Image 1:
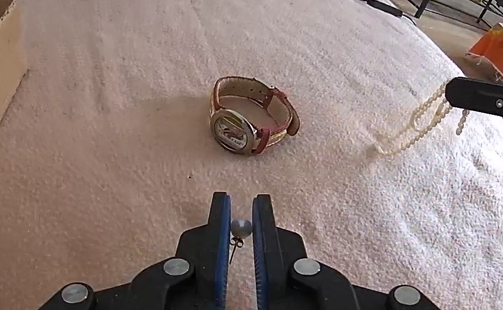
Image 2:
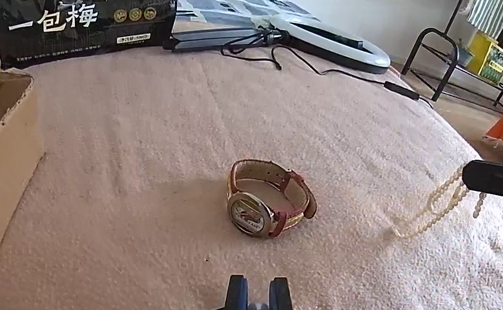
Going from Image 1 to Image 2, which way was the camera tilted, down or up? up
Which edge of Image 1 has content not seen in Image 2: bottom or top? bottom
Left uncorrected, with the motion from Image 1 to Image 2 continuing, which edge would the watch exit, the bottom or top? bottom
